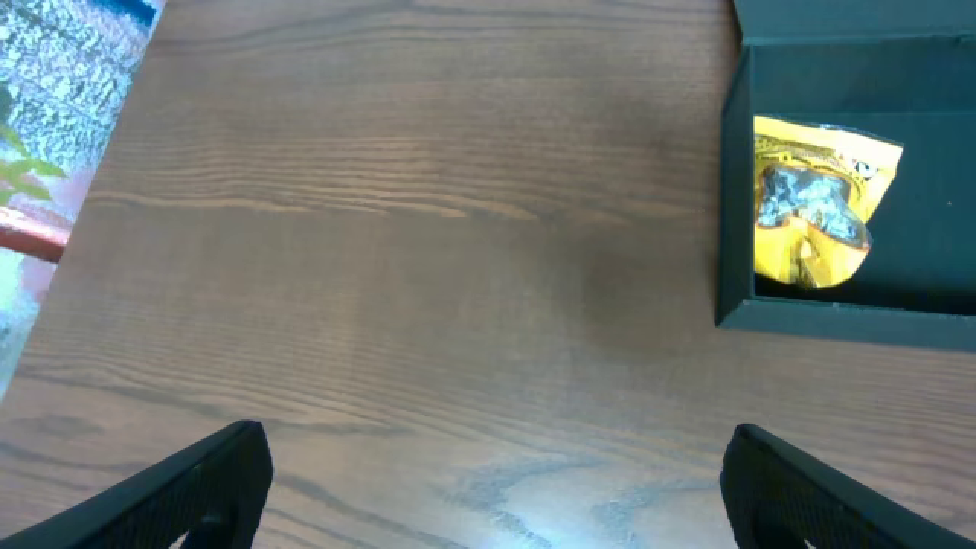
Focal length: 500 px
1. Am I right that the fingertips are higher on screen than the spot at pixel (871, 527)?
yes
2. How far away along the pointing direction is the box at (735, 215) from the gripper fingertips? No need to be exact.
25 centimetres
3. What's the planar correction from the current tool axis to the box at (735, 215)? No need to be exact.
17 centimetres right, 4 centimetres down
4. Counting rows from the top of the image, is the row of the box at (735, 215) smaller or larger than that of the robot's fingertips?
smaller
